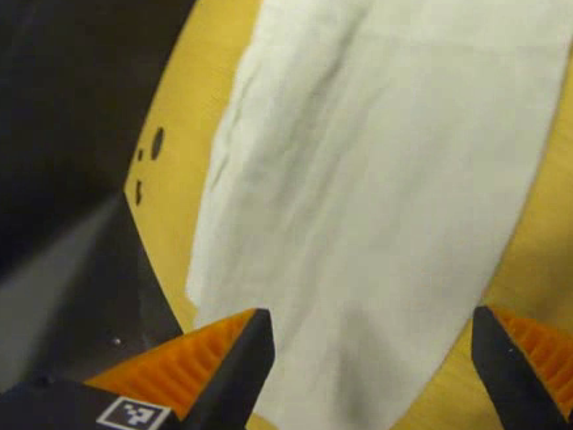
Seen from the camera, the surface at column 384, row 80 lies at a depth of 22 cm.
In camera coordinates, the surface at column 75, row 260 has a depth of 70 cm.
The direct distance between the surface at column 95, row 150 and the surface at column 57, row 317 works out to 35 cm.
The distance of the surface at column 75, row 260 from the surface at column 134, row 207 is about 17 cm.
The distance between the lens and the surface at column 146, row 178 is 65 cm.
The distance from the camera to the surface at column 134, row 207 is 69 cm.
